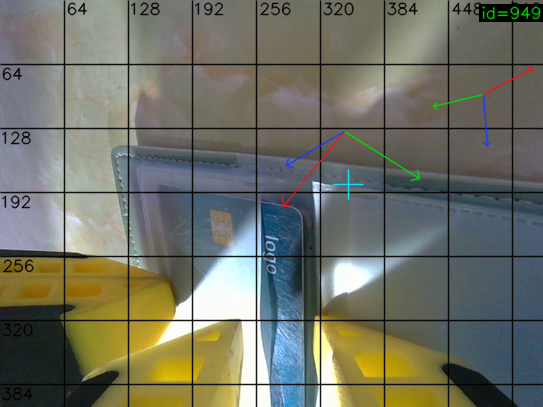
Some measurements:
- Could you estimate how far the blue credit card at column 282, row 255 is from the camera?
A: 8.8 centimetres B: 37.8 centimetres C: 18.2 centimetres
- A
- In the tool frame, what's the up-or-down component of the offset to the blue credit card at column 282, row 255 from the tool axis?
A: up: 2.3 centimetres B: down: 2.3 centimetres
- A
